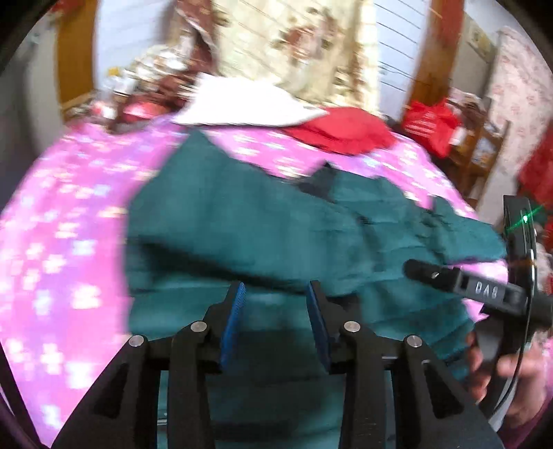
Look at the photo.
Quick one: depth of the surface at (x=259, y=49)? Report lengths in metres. 0.635 m.
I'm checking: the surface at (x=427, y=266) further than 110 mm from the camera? Yes.
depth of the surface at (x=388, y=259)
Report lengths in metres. 0.262 m.
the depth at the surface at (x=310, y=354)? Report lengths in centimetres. 16.6 cm.
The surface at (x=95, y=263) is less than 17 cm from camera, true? No.
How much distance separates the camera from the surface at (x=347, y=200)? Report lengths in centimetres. 33.6 cm.
